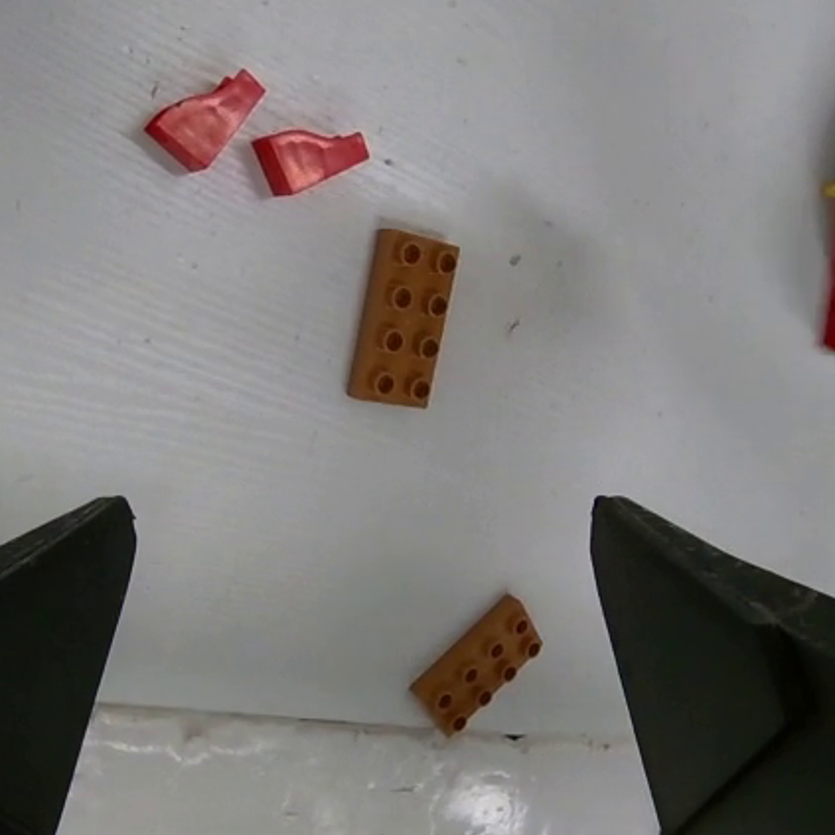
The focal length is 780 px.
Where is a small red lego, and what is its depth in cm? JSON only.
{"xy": [194, 127], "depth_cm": 22.9}
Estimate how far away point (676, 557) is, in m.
0.11
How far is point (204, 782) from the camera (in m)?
0.30
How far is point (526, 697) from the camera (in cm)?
38.2
